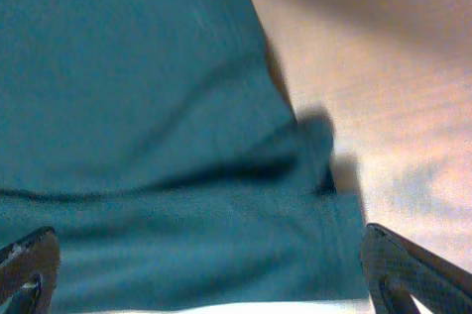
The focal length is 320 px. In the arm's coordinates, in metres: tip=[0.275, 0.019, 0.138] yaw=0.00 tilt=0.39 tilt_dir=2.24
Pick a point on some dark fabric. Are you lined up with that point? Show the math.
Dark fabric: at (85, 89)
Going straight down, the gripper lands at: (258, 158)
Gap right in the image ~ -0.143 m
Gap up in the image ~ 0.050 m
Image right, in the arm's axes = (cos(yaw), sin(yaw)) = (cos(0.00), sin(0.00)) = (1.000, 0.000)
Image up, in the arm's axes = (-sin(yaw), cos(yaw)) = (0.000, 1.000)
Move = gap right * image right + gap up * image up = -0.143 * (1.000, 0.000) + 0.050 * (0.000, 1.000) = (-0.143, 0.050) m
Goal = tip + move = (0.275, 0.019) + (-0.143, 0.050) = (0.132, 0.069) m
Distance to move = sqrt((-0.143)**2 + 0.050**2) = 0.151 m
Lined up (within 0.02 m)? 0.151 >= 0.02, so no
